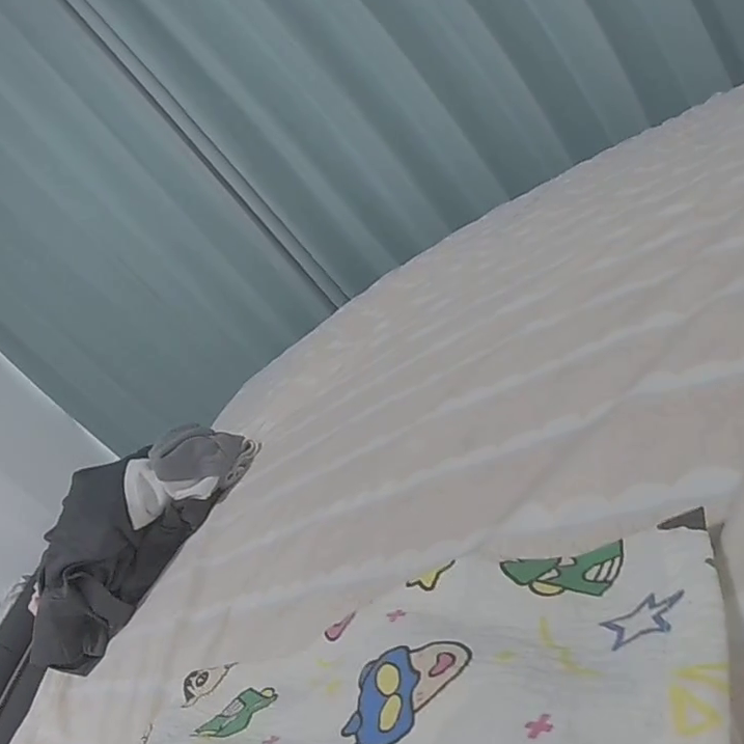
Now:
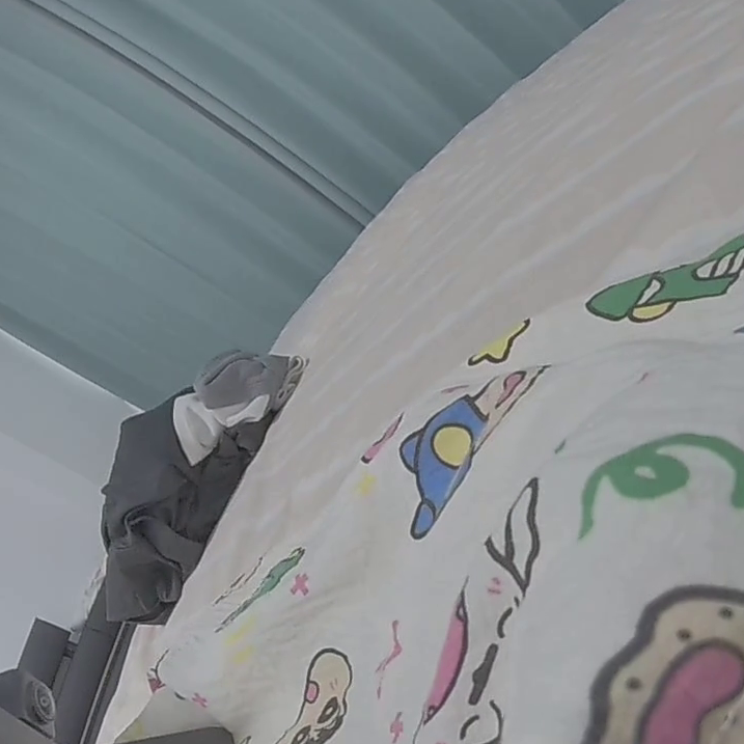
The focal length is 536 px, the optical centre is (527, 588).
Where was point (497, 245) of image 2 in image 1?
[442, 421]
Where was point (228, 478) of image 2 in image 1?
[167, 547]
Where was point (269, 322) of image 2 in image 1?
[227, 376]
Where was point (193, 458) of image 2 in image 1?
[137, 523]
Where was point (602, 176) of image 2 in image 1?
[536, 390]
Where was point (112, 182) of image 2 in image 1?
[107, 206]
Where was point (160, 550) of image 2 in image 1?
[92, 606]
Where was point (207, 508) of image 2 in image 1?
[142, 573]
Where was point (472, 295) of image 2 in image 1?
[413, 470]
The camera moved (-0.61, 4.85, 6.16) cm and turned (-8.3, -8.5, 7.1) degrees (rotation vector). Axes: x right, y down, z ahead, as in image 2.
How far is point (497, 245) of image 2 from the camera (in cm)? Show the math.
In image 1: (442, 421)
Lens distortion: too large to triangulate
Estimated depth ≈ 31.6 cm
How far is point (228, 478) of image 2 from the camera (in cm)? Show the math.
In image 1: (167, 547)
Lens distortion: too large to triangulate
Estimated depth ≈ 68.6 cm
